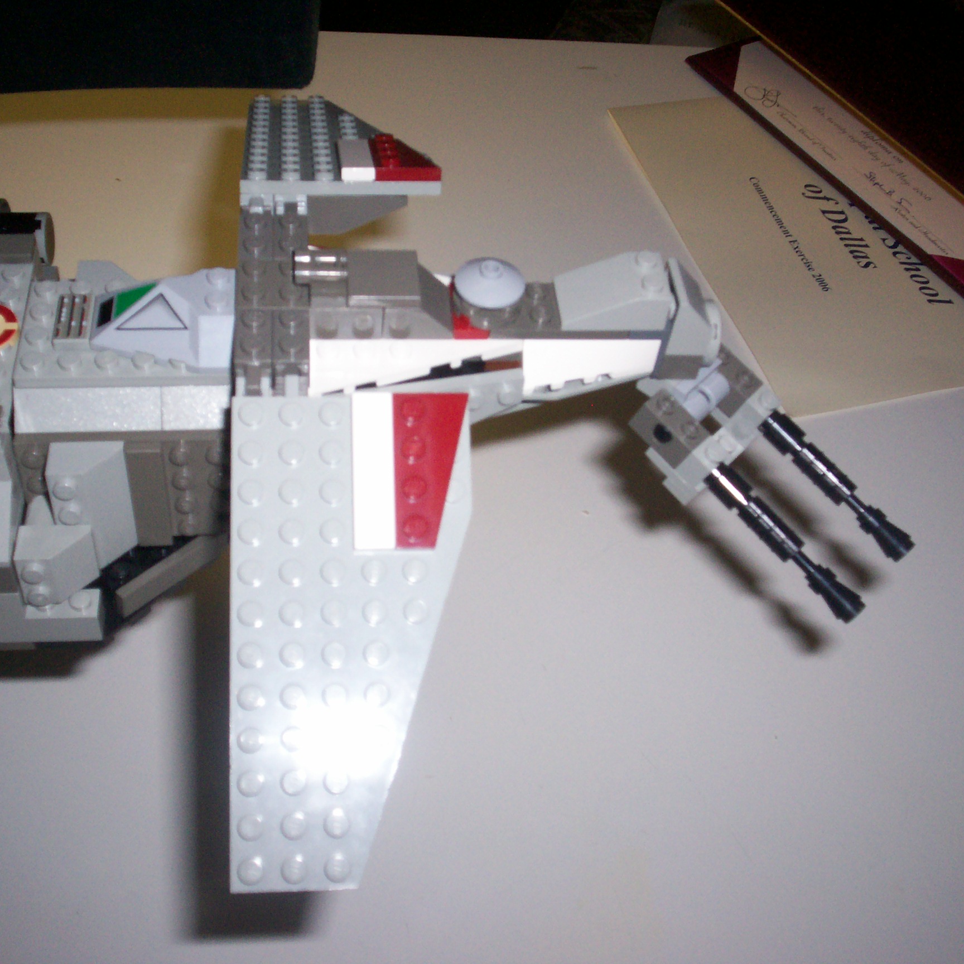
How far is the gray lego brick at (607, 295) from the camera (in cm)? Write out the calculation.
Edge pixels: (555, 293), (672, 293)
True size ≈ 2.7 cm
Apparent size = 672 − 555 = 117 px
Focal length ≈ 1340 px
Distance = focal length × true size / apparent size = 1340 × 2.7 / 117 = 30.9 cm
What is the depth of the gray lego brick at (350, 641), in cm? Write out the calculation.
Edge pixels: (350, 396), (340, 888)
True size ≈ 9.6 cm
Apparent size = √((350 − 340)² + (888 − 396)²) = 492 px
Distance = focal length × true size / apparent size = 1340 × 9.6 / 492 = 26.1 cm
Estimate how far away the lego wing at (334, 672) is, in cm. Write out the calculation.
Edge pixels: (347, 394), (347, 886)
True size ≈ 9.6 cm
Apparent size = 886 − 394 = 492 px
Distance = focal length × true size / apparent size = 1340 × 9.6 / 492 = 26.1 cm
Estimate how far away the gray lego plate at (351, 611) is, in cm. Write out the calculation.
Edge pixels: (351, 396), (351, 888)
True size ≈ 9.6 cm
Apparent size = 888 − 396 = 492 px
Distance = focal length × true size / apparent size = 1340 × 9.6 / 492 = 26.1 cm
